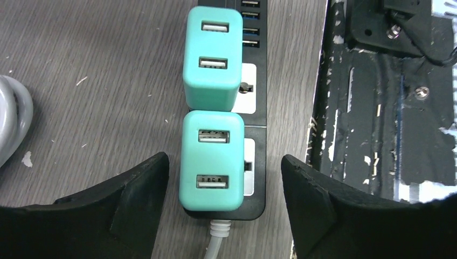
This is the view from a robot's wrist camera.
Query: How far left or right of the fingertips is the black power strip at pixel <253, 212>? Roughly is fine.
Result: 16 millimeters to the right
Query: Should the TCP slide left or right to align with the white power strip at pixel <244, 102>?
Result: Right
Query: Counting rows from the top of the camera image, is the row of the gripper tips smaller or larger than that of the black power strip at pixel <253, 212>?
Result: Smaller
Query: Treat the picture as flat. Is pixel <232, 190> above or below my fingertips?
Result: Below
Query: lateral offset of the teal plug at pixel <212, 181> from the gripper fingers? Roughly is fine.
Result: 4 millimeters to the left
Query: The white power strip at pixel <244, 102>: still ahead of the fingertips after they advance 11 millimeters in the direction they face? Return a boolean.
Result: True
